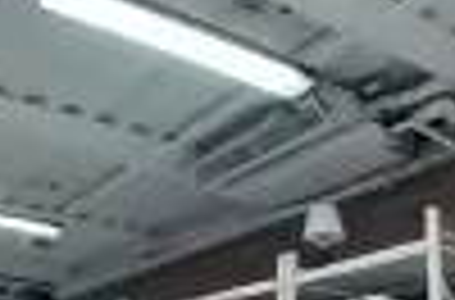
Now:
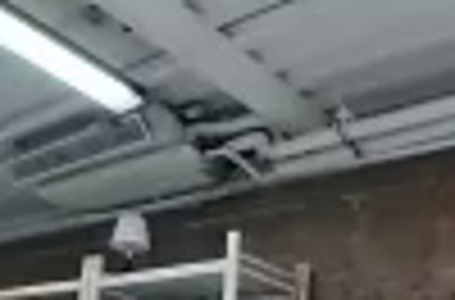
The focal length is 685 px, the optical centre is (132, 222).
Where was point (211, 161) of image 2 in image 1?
[399, 136]
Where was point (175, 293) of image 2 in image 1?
[377, 281]
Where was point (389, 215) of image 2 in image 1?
out of view
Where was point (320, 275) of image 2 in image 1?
out of view
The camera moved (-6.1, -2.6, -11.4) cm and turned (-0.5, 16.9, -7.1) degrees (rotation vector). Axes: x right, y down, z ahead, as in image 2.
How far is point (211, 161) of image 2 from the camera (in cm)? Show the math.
Same point in image 1: (399, 136)
Lens distortion: too large to triangulate
Depth by eye ≈ 390.9 cm
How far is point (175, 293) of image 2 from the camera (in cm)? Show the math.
Same point in image 1: (377, 281)
Lens distortion: too large to triangulate
Depth by eye ≈ 377.8 cm
